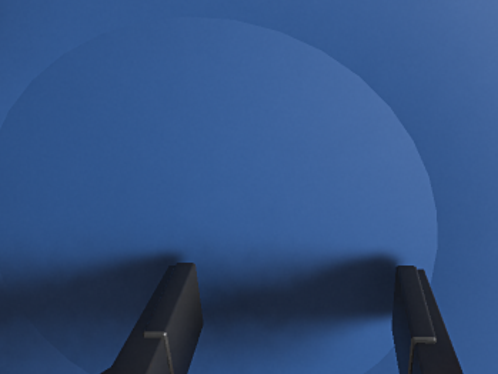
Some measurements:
Straight-line distance, gripper fingertips to the plate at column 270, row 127? (Unit: inches)
around 2.3 inches
Straight-line distance, gripper fingertips to the surface at column 57, row 126? (Unit: inches)
around 3.6 inches
Straight-line distance, gripper fingertips to the surface at column 377, row 274? (Unit: inches)
around 1.1 inches
